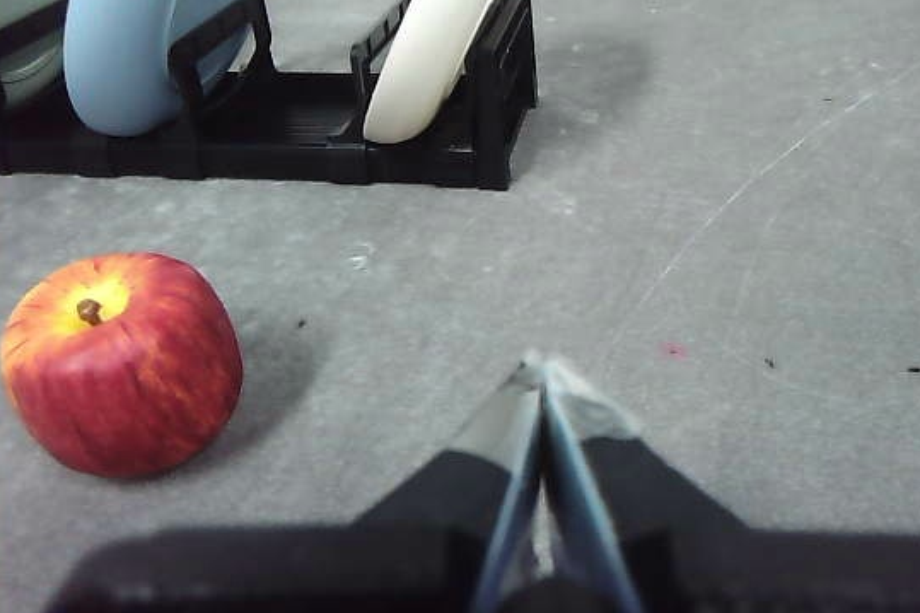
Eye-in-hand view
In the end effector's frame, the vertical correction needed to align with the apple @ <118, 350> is 4.5 centimetres down.
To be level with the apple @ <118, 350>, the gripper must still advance 8.8 centimetres.
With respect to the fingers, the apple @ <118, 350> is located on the left.
